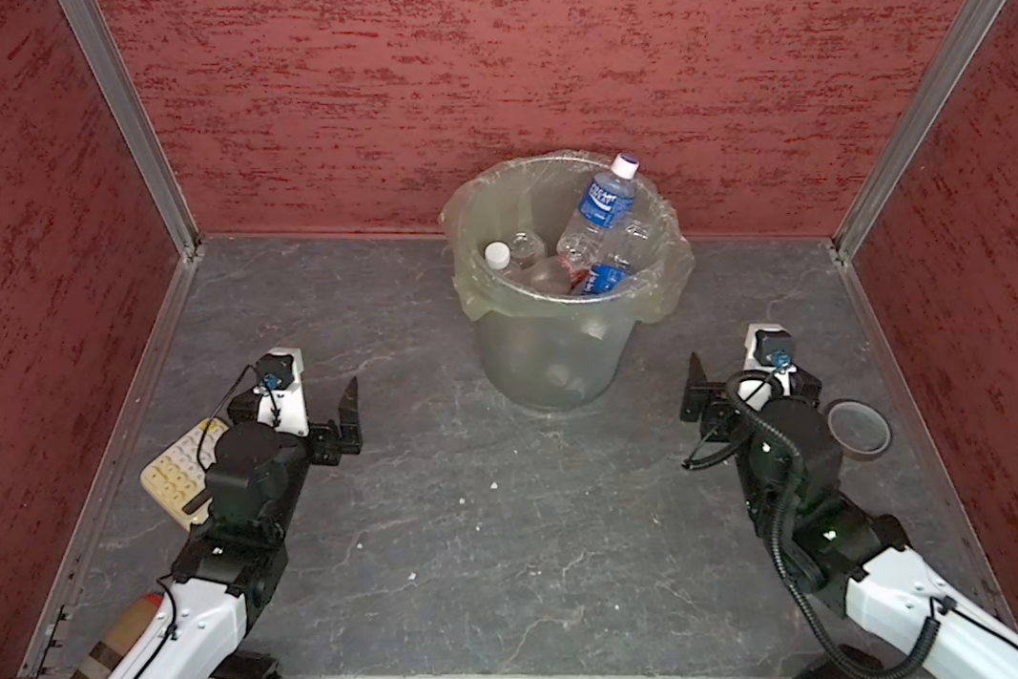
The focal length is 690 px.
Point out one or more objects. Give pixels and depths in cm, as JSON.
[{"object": "tape roll", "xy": [857, 429], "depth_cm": 100.3}, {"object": "translucent green bin liner", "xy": [557, 230], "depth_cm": 97.0}]
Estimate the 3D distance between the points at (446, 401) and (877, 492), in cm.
61.2
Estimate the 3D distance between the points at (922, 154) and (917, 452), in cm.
45.6
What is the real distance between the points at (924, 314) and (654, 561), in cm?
58.5
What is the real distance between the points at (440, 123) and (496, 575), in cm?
66.4
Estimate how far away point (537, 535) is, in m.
0.904
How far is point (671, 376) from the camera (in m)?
1.061
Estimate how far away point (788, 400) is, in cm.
61.5
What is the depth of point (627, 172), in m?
0.886
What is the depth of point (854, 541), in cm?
58.6
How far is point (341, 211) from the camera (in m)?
1.230
